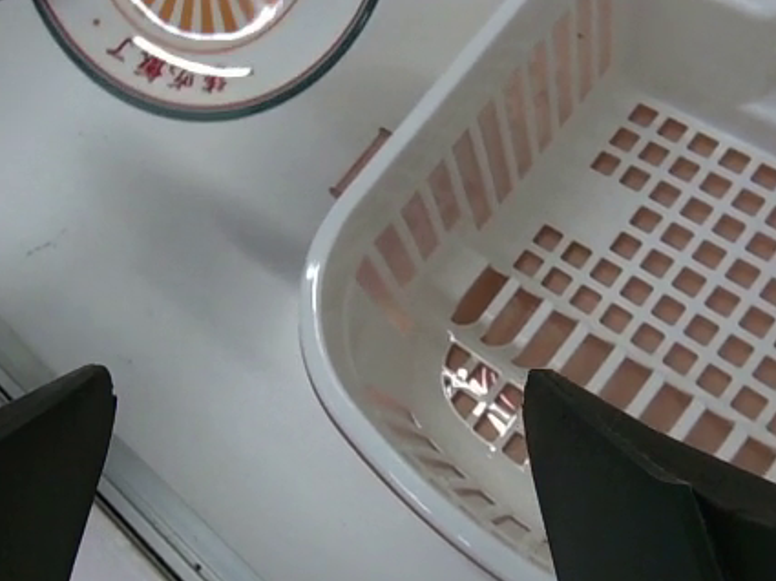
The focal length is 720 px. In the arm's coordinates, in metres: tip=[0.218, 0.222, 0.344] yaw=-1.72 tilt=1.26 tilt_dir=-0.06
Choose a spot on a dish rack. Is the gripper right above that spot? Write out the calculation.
Dish rack: at (645, 196)
Going straight down, the gripper lands at: (442, 479)
Gap right in the image: about 0.121 m
Gap up in the image: about 0.191 m
Image right, in the arm's axes = (cos(yaw), sin(yaw)) = (cos(-1.72), sin(-1.72)) = (-0.149, -0.989)
Image up, in the arm's axes = (-sin(yaw), cos(yaw)) = (0.989, -0.149)
Move = gap right * image right + gap up * image up = 0.121 * (-0.149, -0.989) + 0.191 * (0.989, -0.149) = (0.171, -0.148) m
New position = tip + move = (0.218, 0.222) + (0.171, -0.148) = (0.389, 0.074) m
Distance to move = sqrt(0.171^2 + (-0.148)^2) = 0.226 m
Lined up (within 0.02 m)? 0.226 >= 0.02, so no
